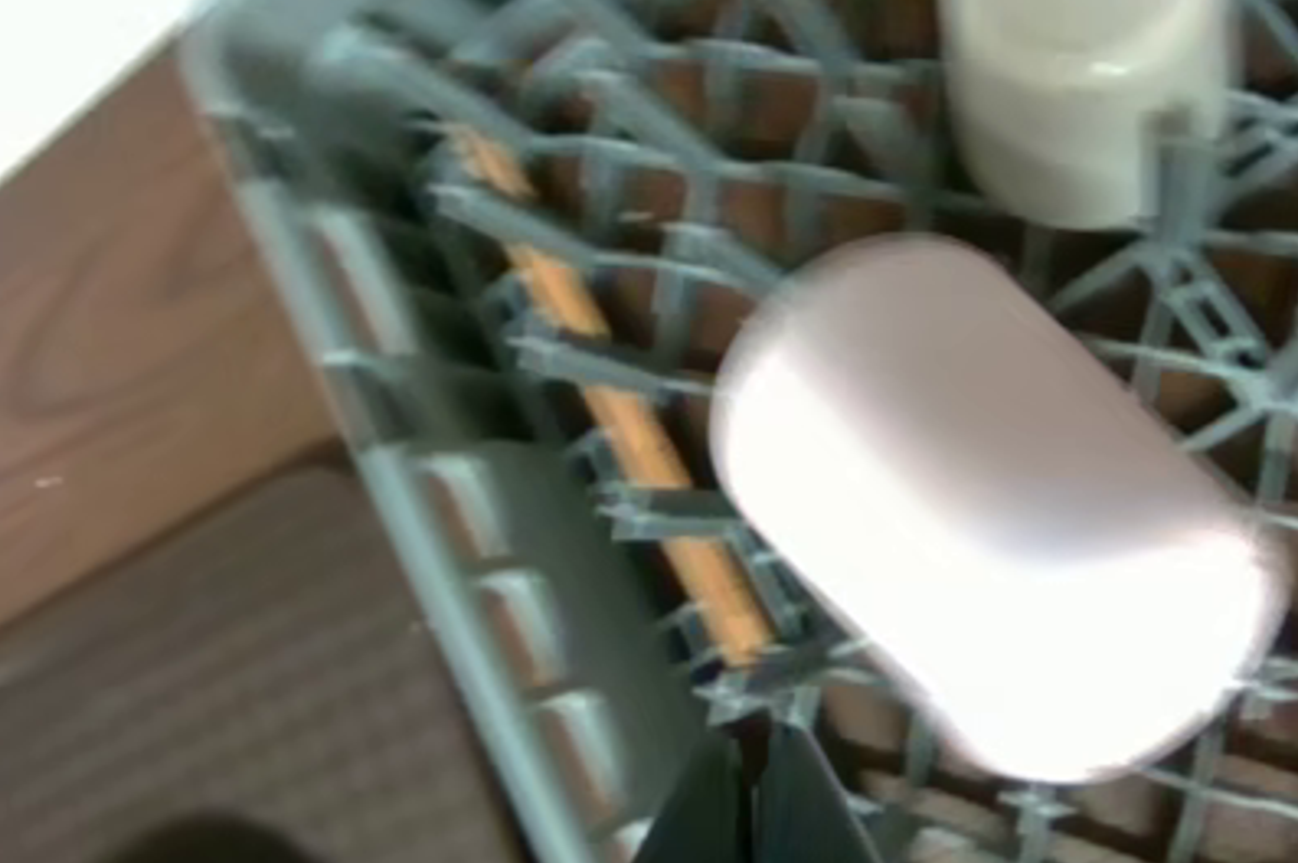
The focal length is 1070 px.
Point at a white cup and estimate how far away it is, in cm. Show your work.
Position in the image: (1087, 17)
Opposite edges: (943, 39), (1230, 39)
Apparent size = 1230 - 943 = 287 px
Actual size ≈ 6.3 cm
Distance = focal length * actual size / apparent size = 1070 * 6.3 / 287 = 23.5 cm
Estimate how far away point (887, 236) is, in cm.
34.3
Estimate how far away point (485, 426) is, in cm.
34.9
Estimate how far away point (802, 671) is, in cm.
32.3
